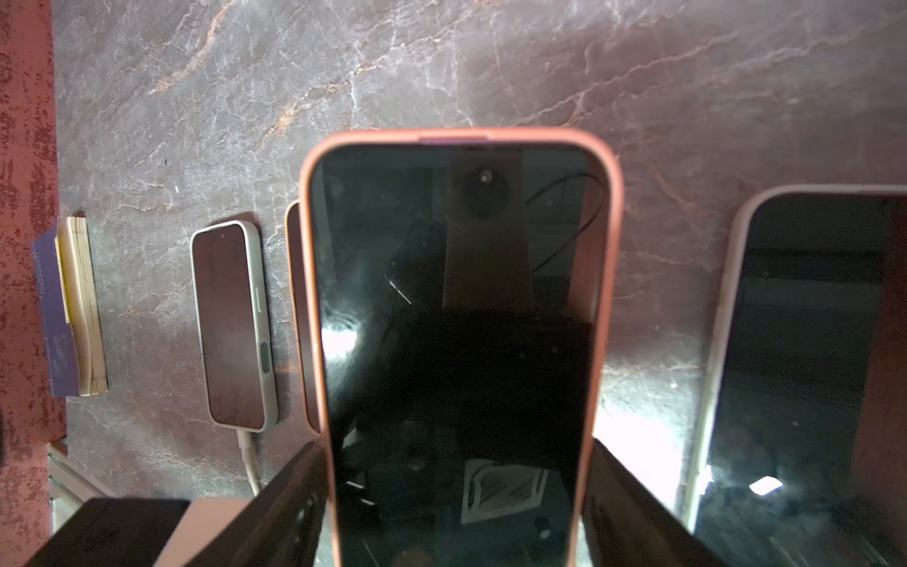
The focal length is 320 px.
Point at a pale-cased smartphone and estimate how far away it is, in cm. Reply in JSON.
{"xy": [511, 146], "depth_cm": 7.3}
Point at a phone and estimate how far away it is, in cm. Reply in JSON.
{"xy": [461, 229], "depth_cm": 7.9}
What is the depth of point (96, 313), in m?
0.365
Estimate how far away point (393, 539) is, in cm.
10.0
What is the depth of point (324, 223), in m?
0.083
